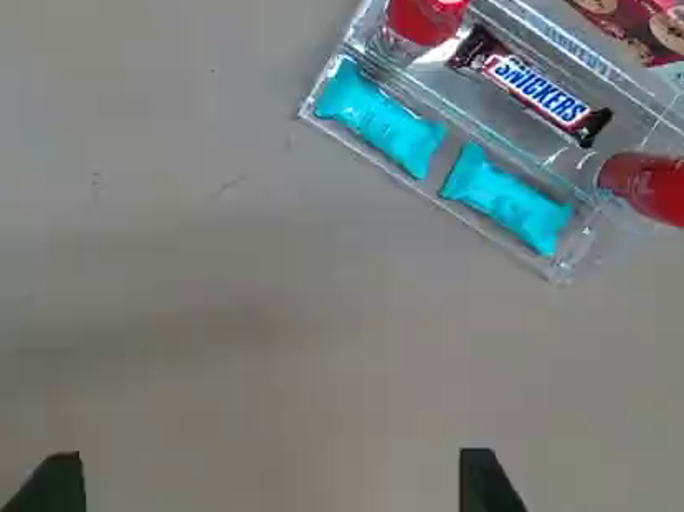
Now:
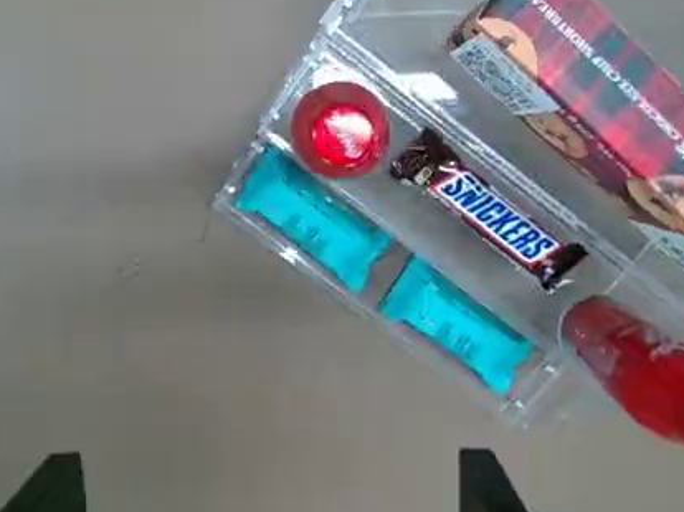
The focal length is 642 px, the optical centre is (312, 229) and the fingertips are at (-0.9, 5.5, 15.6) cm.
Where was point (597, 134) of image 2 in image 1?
out of view
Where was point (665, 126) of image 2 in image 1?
out of view
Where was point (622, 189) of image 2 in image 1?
[644, 30]
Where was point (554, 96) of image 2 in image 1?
out of view
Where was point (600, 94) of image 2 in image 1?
out of view
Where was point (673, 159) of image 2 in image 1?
out of view
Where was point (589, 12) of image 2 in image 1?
out of view
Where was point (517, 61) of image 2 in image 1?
out of view
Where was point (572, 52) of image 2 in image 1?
out of view
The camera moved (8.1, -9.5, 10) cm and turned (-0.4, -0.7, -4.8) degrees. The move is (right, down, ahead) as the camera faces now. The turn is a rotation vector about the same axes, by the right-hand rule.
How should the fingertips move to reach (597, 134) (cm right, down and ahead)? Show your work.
In image 1: out of view, so can't triangulate
Estimated depth: about 28.0 cm
Right of the camera = (x - centre x) * depth / focal length = (597 - 312) * 28.0 / 642 = 12.4 cm
Down from the camera = (y - centre y) * depth / focal length = (134 - 229) * 28.0 / 642 = -4.1 cm
Offset = (right, down, depth) - fingertips = (12.4, -4.1, 28.0) - (-0.9, 5.5, 15.6) = (13.3, -9.6, 12.4) cm
Is that point where the fingertips would close? no
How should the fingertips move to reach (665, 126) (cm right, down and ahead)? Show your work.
In image 1: out of view, so can't triangulate
Estimated depth: about 27.8 cm
Right of the camera = (x - centre x) * depth / focal length = (665 - 312) * 27.8 / 642 = 15.3 cm
Down from the camera = (y - centre y) * depth / focal length = (126 - 229) * 27.8 / 642 = -4.5 cm
Offset = (right, down, depth) - fingertips = (15.3, -4.5, 27.8) - (-0.9, 5.5, 15.6) = (16.2, -10.0, 12.2) cm
Is that point where the fingertips would close? no
